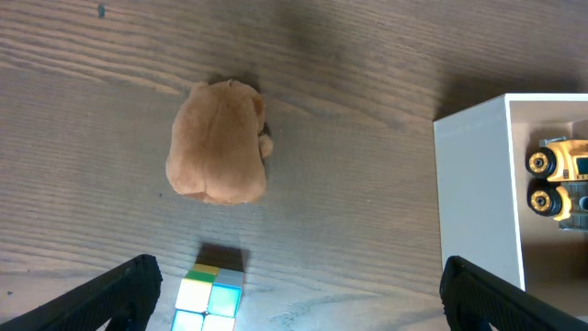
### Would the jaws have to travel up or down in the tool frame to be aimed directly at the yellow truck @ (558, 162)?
The gripper should go down.

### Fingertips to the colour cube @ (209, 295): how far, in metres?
0.189 metres from the fingertips.

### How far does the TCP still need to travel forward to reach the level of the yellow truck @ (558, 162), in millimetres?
About 213 millimetres, forward only.

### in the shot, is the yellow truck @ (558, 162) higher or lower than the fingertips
In the shot, the yellow truck @ (558, 162) appears higher than the fingertips.

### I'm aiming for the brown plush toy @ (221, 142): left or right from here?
The brown plush toy @ (221, 142)? left.

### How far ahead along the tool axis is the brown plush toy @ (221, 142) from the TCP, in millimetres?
Around 142 millimetres to go.

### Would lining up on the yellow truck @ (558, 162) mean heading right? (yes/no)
yes

